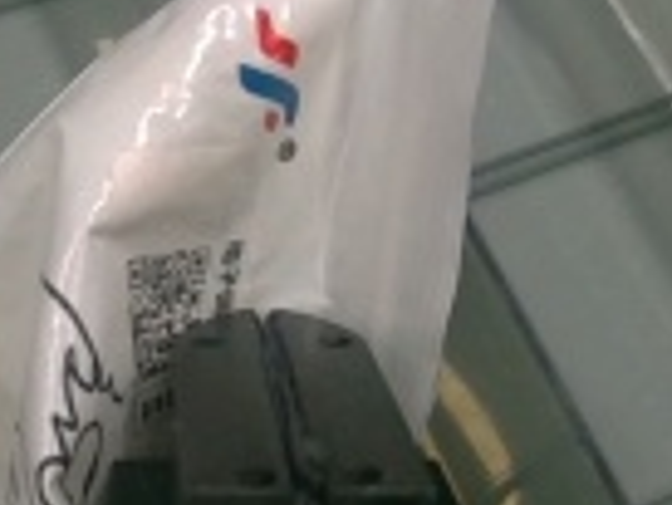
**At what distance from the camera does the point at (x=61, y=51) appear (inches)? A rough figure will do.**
roughly 6 in

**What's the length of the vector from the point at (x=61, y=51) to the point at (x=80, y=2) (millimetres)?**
roughly 8 mm

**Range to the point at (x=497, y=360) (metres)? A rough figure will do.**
roughly 0.14 m

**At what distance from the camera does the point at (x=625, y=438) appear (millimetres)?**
roughly 140 mm

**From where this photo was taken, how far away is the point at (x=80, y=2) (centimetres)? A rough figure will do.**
roughly 15 cm

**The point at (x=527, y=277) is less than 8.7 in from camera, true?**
yes

